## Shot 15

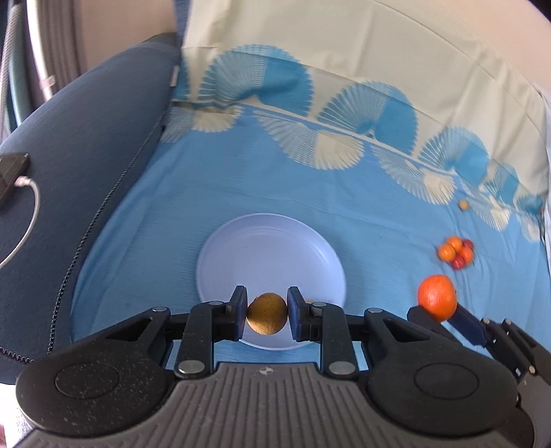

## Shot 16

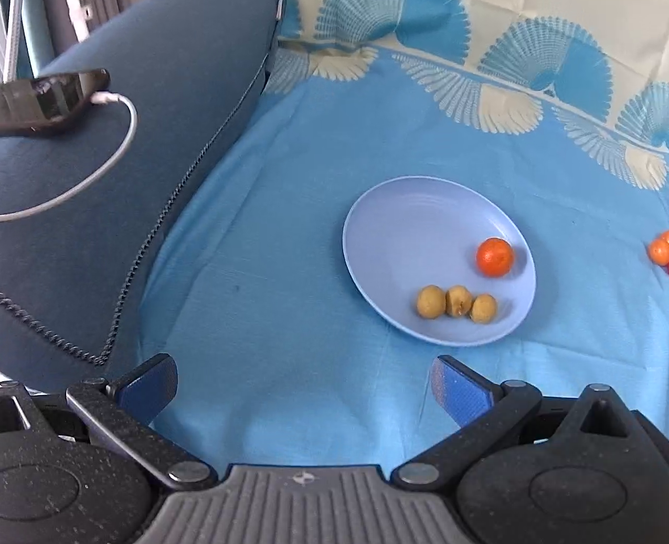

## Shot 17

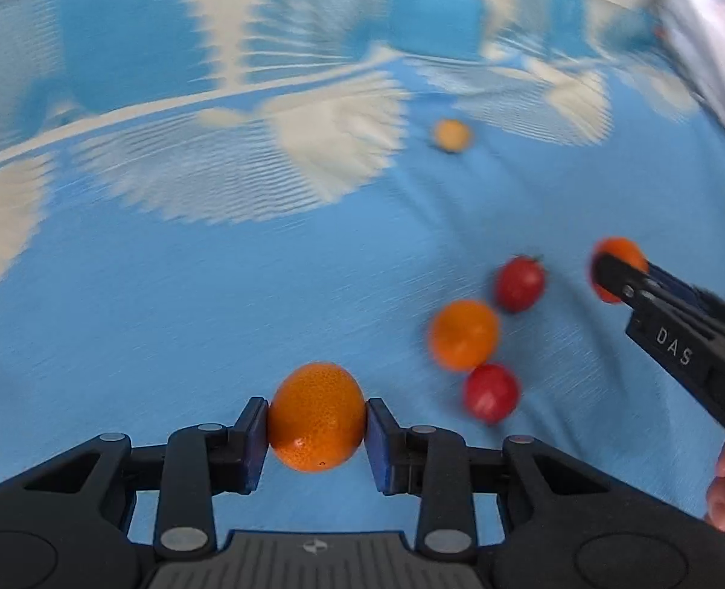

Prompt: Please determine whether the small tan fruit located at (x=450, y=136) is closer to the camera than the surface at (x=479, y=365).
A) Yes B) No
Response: B)

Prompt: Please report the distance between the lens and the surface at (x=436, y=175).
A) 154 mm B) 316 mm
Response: B)

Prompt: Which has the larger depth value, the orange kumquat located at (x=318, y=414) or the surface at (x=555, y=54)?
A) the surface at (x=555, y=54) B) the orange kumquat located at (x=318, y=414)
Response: A)

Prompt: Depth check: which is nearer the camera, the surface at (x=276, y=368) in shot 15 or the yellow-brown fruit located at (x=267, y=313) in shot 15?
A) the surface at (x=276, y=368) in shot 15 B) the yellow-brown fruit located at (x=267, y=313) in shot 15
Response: A)

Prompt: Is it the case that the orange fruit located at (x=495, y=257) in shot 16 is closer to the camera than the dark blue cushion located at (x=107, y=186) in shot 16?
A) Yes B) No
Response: B)

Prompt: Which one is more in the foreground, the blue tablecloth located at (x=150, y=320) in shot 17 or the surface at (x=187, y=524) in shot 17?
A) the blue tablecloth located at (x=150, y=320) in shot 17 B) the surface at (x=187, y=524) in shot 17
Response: B)

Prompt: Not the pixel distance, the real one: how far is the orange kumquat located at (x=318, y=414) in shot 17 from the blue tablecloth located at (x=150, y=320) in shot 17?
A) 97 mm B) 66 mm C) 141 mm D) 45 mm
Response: C)

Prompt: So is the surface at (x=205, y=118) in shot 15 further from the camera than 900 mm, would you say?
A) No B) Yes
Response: A)

